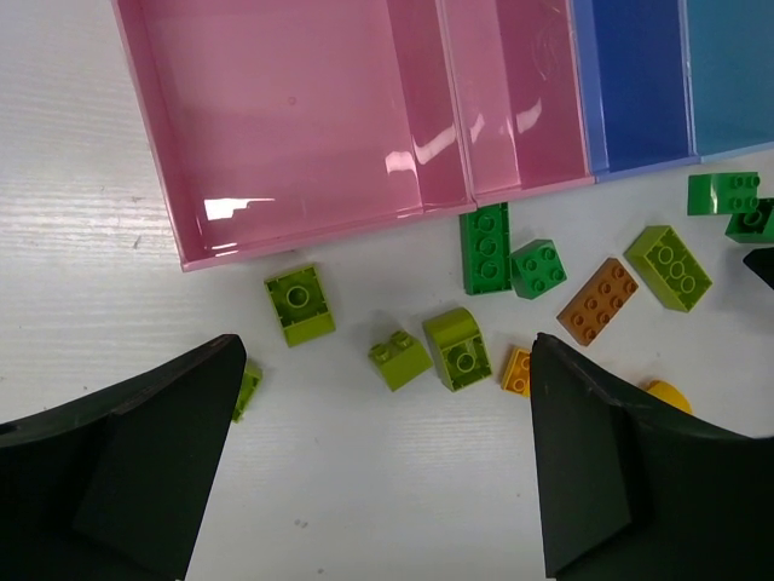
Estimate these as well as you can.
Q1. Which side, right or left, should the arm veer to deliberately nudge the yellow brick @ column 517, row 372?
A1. right

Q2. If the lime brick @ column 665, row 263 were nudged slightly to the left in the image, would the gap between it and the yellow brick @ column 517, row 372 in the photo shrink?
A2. yes

